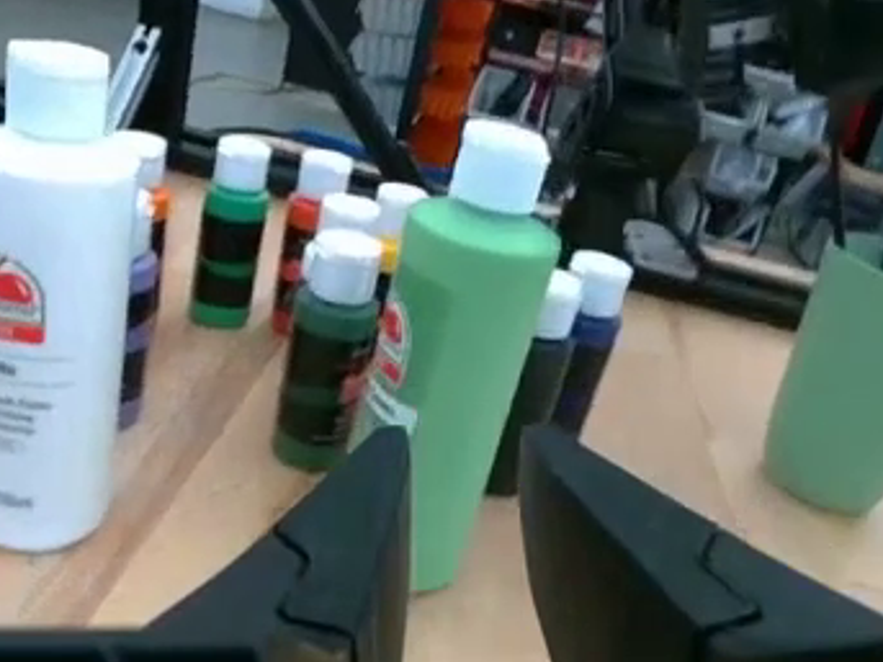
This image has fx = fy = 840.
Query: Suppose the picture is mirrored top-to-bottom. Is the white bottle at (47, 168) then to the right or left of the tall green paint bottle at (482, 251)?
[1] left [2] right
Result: 1
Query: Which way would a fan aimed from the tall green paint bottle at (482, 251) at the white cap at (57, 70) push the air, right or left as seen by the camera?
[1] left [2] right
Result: 1
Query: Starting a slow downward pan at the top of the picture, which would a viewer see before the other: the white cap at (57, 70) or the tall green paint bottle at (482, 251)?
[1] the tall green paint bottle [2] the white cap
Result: 2
